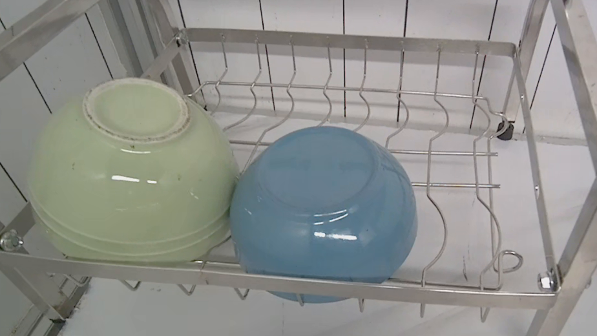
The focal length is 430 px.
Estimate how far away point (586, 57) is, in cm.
20.4
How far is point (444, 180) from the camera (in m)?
0.363
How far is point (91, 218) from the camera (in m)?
0.206
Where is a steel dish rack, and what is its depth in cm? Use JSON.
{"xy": [156, 51], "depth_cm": 36.2}
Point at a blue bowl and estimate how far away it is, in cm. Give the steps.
Position in the image: (324, 207)
Endpoints: (233, 195), (415, 210)
Apparent size = √((415 - 233)² + (210 - 195)²) = 183 px
Physical size ≈ 9.7 cm
Distance from the camera = focal length × physical size / apparent size = 430 × 9.7 / 183 = 22.8 cm
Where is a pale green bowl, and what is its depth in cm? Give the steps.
Position in the image: (135, 167)
Endpoints: (128, 260), (138, 78)
Apparent size = √((138 - 128)² + (260 - 78)²) = 182 px
Physical size ≈ 8.8 cm
Distance from the camera = focal length × physical size / apparent size = 430 × 8.8 / 182 = 20.8 cm
